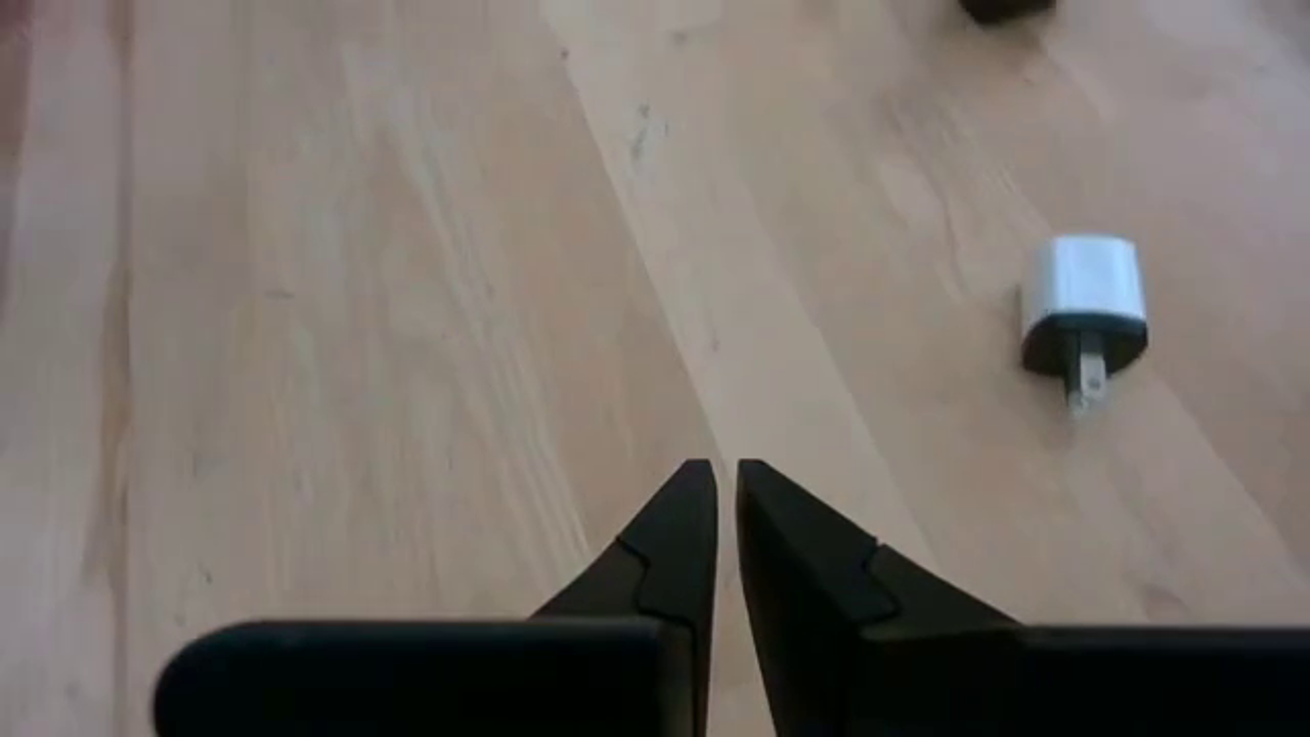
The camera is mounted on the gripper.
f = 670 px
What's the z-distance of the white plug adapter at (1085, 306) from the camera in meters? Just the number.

0.188

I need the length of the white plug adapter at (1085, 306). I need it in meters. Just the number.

0.052

